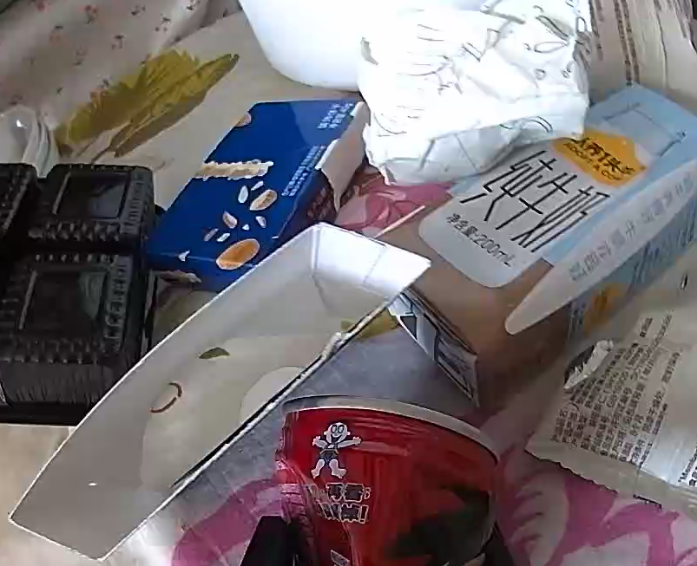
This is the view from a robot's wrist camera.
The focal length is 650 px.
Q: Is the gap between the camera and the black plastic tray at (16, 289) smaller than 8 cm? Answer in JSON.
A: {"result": false}
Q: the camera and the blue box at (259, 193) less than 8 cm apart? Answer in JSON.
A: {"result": false}
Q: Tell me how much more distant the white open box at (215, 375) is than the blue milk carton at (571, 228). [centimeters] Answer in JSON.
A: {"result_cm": 5.1}
